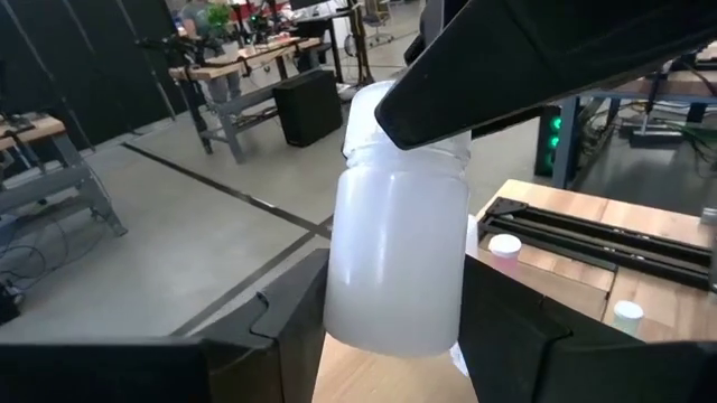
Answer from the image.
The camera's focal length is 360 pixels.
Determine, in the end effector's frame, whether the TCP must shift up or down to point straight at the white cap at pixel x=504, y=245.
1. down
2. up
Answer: 1. down
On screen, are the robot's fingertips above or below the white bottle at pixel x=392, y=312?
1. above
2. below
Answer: 1. above
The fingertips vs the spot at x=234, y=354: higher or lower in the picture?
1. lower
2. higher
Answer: 2. higher
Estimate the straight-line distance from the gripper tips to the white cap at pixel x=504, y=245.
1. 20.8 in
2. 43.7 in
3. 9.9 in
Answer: 3. 9.9 in
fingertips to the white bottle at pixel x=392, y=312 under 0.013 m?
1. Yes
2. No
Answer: 2. No
